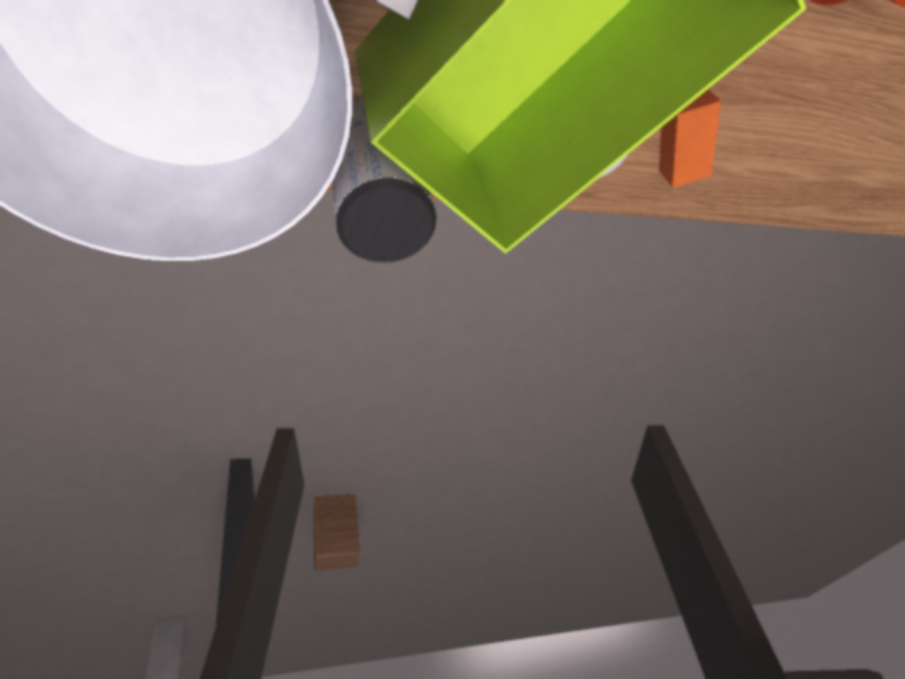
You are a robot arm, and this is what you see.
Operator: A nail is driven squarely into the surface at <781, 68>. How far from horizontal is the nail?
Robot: Approx. 90 degrees
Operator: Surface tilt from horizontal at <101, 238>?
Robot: Approx. 86 degrees
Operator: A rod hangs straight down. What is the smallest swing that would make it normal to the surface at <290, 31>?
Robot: Approx. 0 degrees
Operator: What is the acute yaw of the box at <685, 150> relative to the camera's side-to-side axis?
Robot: Approx. 77 degrees
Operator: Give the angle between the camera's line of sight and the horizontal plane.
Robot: Approx. 42 degrees
